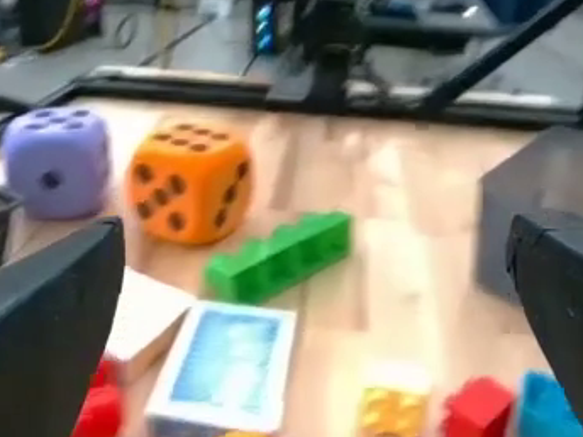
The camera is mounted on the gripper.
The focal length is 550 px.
1. Without any mirroring error, which side of the gripper does the red block located at x=478, y=407 show up on in the camera image, left or right?
Right.
2. If paper is unrolled rightward across the image from beyond both, which of the red block located at x=478, y=407 or the orange block located at x=188, y=182 vanishes under it second?
The red block.
3. With fake shallow focus locked on the nearest part of the scene, which of the red block located at x=478, y=407 or the orange block located at x=188, y=182 would look crisper?
The red block.
